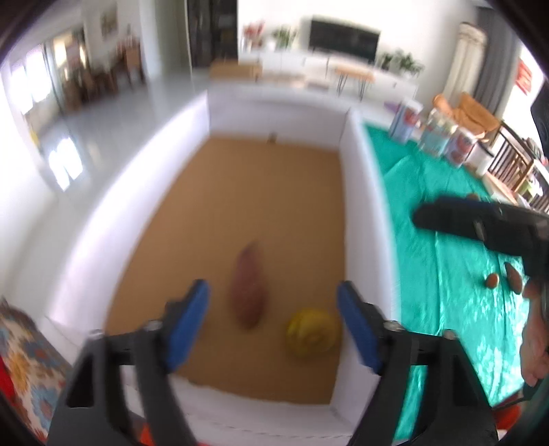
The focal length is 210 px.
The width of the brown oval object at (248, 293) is 1.7 in.
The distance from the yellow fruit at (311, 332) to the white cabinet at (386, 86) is 114.9 in.
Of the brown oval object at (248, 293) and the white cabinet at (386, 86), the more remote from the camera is the white cabinet.
